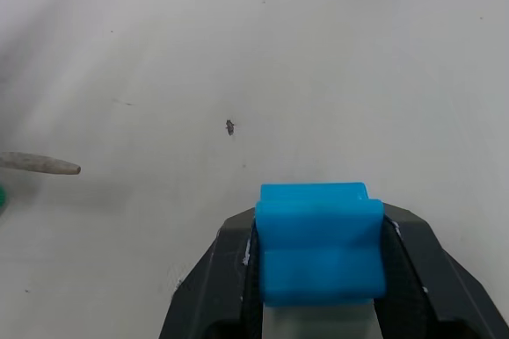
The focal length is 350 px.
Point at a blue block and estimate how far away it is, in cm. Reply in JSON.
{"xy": [320, 241], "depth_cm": 8.0}
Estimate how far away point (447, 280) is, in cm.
6.2
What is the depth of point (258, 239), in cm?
8.0
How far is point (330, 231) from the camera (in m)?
0.08
